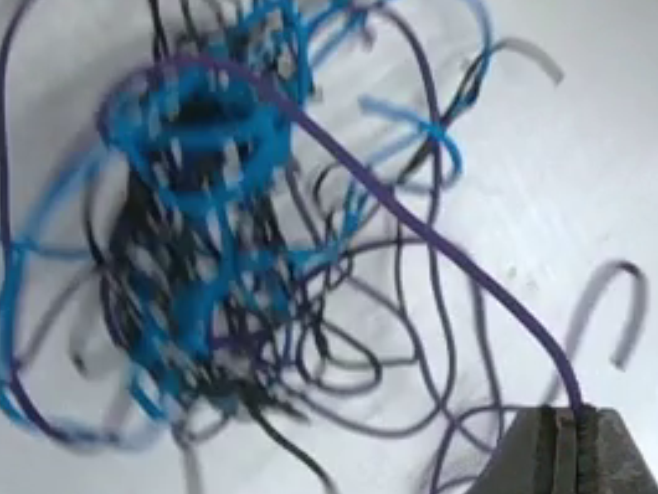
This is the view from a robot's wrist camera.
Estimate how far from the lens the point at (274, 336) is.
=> I'd estimate 11.1 in.
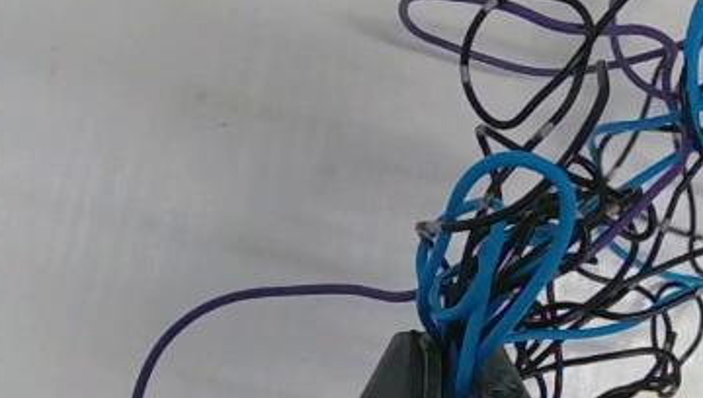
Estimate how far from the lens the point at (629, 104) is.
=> I'd estimate 8.2 in.
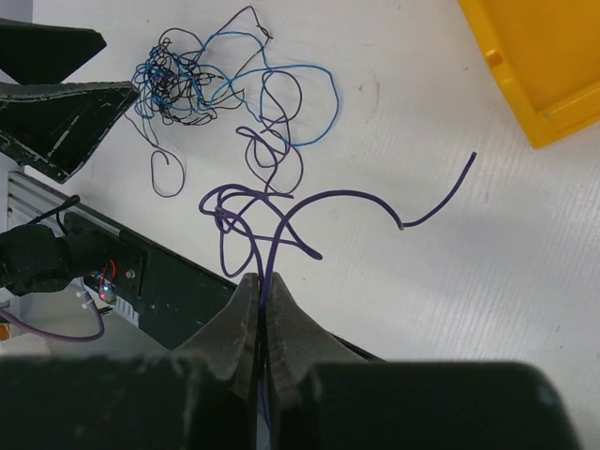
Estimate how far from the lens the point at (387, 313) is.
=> I'd estimate 15.0 in.
